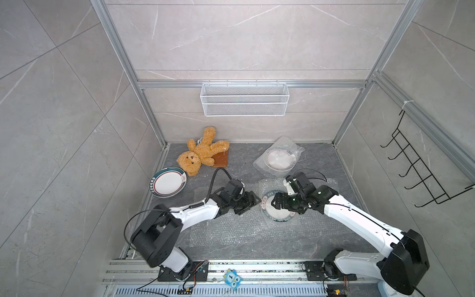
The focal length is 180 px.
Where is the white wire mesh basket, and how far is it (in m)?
(263, 102), 0.896 m
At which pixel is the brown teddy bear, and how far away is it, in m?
(190, 162), 1.019 m
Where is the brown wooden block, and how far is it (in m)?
(221, 158), 1.107 m
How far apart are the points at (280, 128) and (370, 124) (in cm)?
48.5
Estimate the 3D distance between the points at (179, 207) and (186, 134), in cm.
77.9
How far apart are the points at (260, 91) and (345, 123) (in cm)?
57.9
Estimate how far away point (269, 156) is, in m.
1.132
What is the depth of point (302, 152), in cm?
110.4
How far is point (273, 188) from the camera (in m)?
0.974
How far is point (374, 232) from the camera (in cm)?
44.7
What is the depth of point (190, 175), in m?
1.042
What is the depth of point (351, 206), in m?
0.516
